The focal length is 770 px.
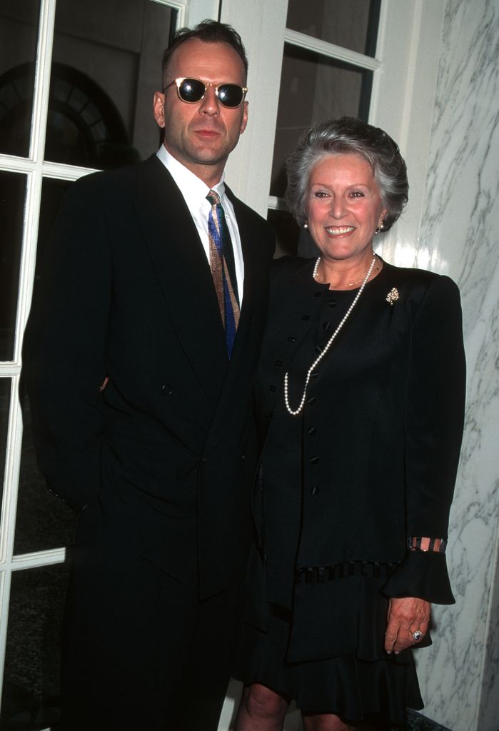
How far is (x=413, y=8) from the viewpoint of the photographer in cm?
270

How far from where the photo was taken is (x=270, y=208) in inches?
97.3

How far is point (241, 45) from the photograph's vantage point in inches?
71.4

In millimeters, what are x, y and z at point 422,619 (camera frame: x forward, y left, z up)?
(1799, -406, -596)

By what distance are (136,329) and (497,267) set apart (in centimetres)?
151

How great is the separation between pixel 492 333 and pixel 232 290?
126 centimetres

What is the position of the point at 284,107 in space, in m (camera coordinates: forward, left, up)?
(2.45, -0.11, 0.82)

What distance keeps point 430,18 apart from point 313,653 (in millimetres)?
2171

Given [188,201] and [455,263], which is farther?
[455,263]

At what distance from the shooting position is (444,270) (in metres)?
2.76

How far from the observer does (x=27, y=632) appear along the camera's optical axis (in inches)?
83.7

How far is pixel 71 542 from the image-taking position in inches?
87.0

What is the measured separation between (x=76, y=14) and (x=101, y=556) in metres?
1.50

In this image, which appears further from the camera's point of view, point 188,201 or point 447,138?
point 447,138

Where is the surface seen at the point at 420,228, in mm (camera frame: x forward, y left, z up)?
(2801, -626, 500)

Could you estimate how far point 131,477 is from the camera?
1590mm

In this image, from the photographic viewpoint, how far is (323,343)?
6.02 ft

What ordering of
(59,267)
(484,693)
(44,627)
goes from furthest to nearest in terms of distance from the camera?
(484,693), (44,627), (59,267)

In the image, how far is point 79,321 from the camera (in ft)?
5.11

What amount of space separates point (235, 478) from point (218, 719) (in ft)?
2.27

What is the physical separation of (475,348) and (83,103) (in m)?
2.33

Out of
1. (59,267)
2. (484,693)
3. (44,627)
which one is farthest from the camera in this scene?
(484,693)
